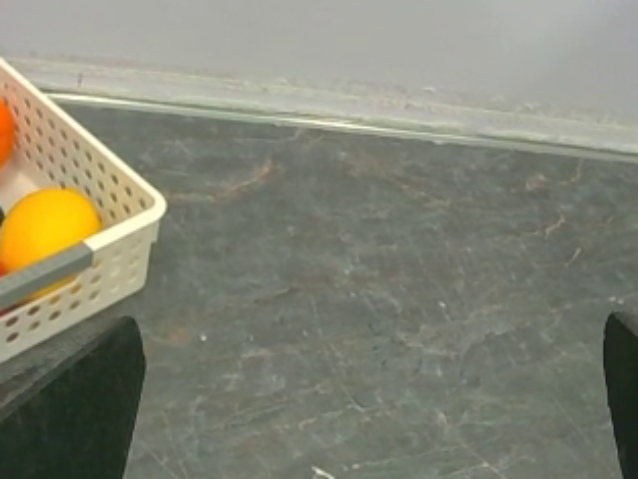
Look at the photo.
Input: Distance, the surface at x=35, y=445 to the surface at x=88, y=29?
(1) 68.5 cm
(2) 131.6 cm
Output: 1
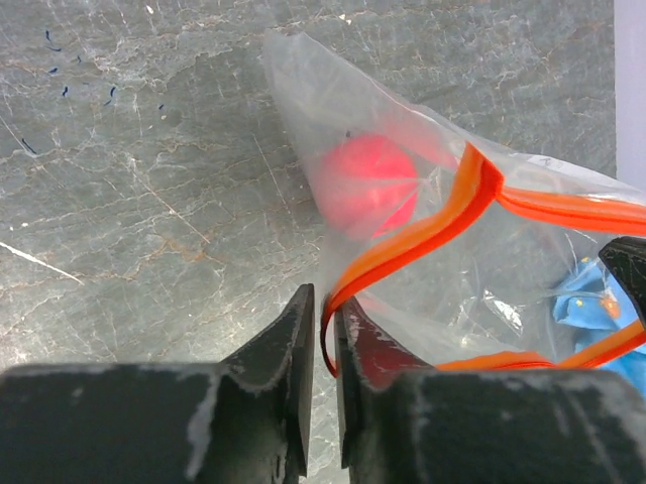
Input: Distance, the surface at x=434, y=66 to the surface at x=117, y=321?
(1) 37.5 cm
(2) 8.7 cm
(3) 18.1 cm
Output: 1
